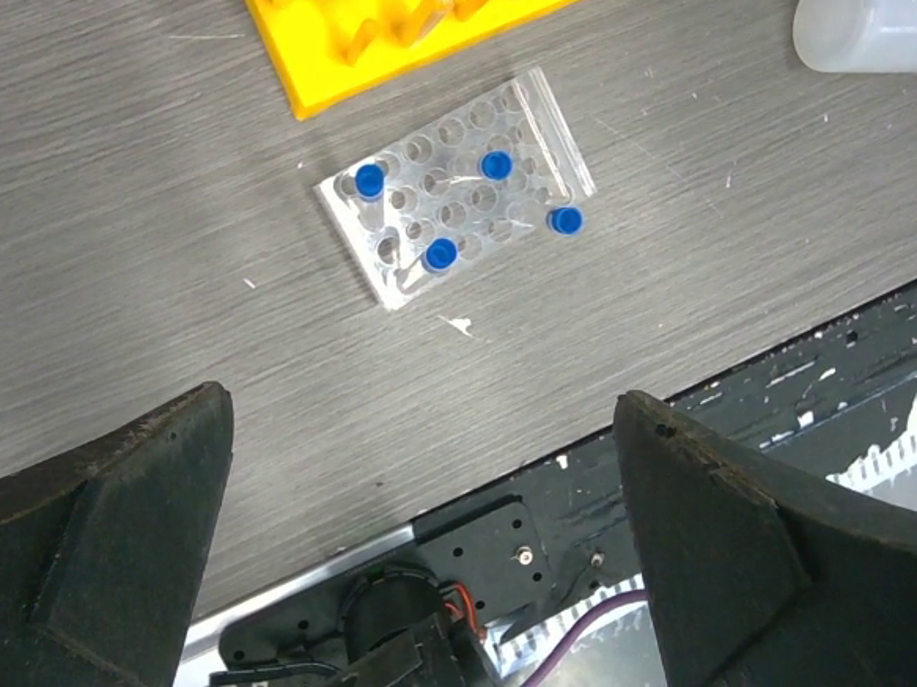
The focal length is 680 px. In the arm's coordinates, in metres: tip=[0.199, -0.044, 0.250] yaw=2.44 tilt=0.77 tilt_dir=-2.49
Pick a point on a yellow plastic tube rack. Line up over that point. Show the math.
Yellow plastic tube rack: pixel (370, 2)
Going straight down, the gripper lands at: (341, 293)
Error right in the image ≈ 0.015 m
Error up in the image ≈ 0.151 m
Image right, in the arm's axes = (cos(yaw), sin(yaw)) = (cos(2.44), sin(2.44)) = (-0.764, 0.645)
Image up, in the arm's axes = (-sin(yaw), cos(yaw)) = (-0.645, -0.764)
Move = error right * image right + error up * image up = 0.015 * (-0.764, 0.645) + 0.151 * (-0.645, -0.764) = (-0.109, -0.106) m
Target = tip + move = (0.199, -0.044) + (-0.109, -0.106) = (0.090, -0.150) m
Length of the move = sqrt((-0.109)^2 + (-0.106)^2) = 0.152 m
Lined up before moving (within 0.02 m)? 0.152 >= 0.02, so no
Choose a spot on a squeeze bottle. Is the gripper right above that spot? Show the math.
Squeeze bottle: pixel (892, 18)
Going straight down, the gripper lands at: (341, 293)
Error right in the image ≈ 0.294 m
Error up in the image ≈ 0.149 m
Image right, in the arm's axes = (cos(yaw), sin(yaw)) = (cos(2.44), sin(2.44)) = (-0.764, 0.645)
Image up, in the arm's axes = (-sin(yaw), cos(yaw)) = (-0.645, -0.764)
Move = error right * image right + error up * image up = 0.294 * (-0.764, 0.645) + 0.149 * (-0.645, -0.764) = (-0.321, 0.076) m
Target = tip + move = (0.199, -0.044) + (-0.321, 0.076) = (-0.122, 0.032) m
Length of the move = sqrt((-0.321)^2 + 0.076^2) = 0.330 m
Lined up (within 0.02 m)? 0.330 >= 0.02, so no
